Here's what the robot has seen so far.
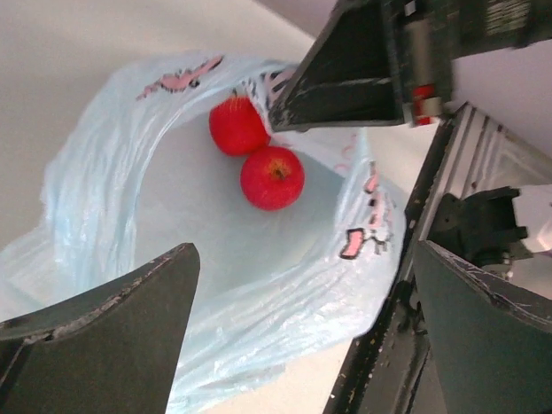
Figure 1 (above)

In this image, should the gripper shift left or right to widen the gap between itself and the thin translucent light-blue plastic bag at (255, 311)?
right

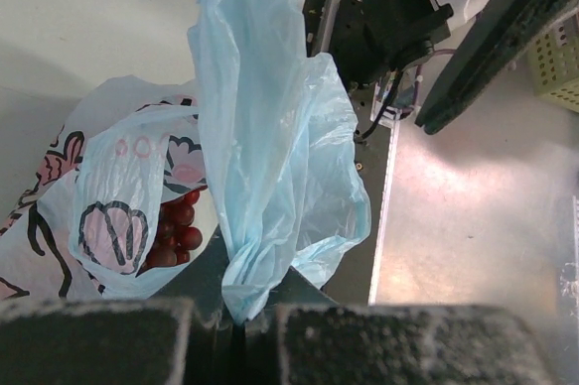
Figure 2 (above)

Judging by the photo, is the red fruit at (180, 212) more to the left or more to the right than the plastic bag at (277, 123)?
left

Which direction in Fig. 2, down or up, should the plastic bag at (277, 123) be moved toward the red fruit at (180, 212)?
down

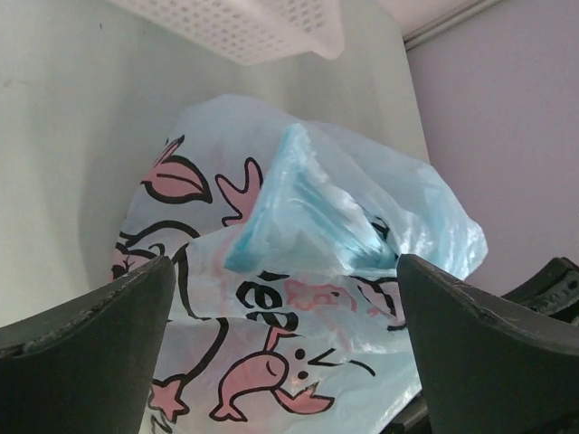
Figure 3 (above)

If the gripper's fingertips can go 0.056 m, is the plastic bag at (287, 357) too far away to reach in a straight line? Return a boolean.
true

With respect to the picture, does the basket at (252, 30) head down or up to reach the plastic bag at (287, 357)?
down

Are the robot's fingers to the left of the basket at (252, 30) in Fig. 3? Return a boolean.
false

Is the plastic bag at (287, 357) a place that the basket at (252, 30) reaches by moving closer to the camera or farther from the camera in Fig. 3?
closer

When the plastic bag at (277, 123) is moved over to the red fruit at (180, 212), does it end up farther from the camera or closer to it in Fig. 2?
farther

